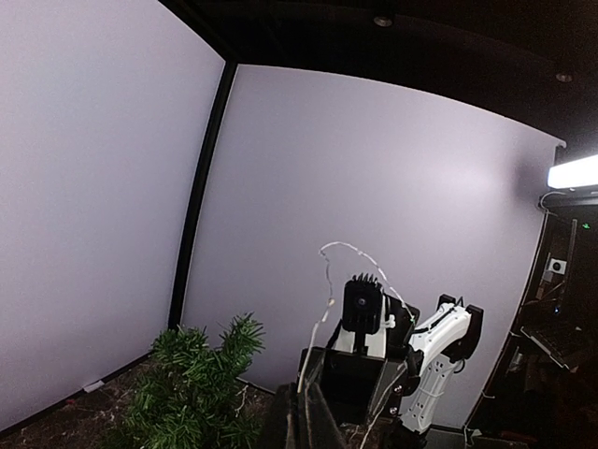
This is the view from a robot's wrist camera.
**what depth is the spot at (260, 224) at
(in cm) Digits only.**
92.4

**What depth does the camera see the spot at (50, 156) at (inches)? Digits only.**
18.1

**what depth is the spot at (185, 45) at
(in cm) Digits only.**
71.3

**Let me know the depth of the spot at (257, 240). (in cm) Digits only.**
92.8

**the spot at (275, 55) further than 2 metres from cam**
Yep.

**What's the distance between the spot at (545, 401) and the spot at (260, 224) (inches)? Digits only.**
41.9

